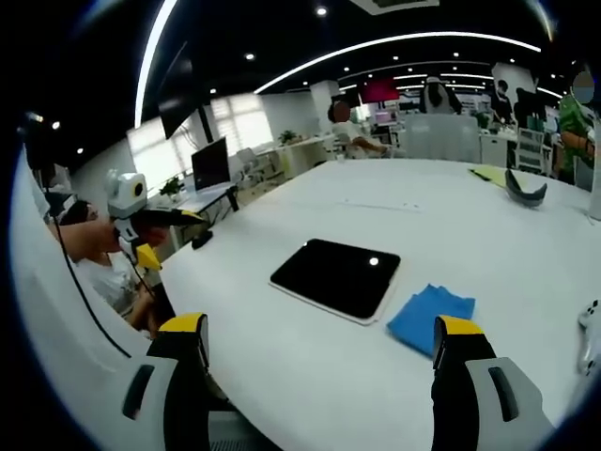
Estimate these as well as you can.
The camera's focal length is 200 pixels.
the spot at (321, 137) observed depth - 3.86 metres.
front-most of the spot at (308, 299), the spot at (155, 149) - The spot at (308, 299).
the spot at (199, 320) depth - 0.09 metres.
the spot at (238, 175) range from camera - 4.32 metres.
lens-to-spot at (422, 146) distance - 0.92 metres.
the spot at (165, 181) depth value - 3.53 metres.
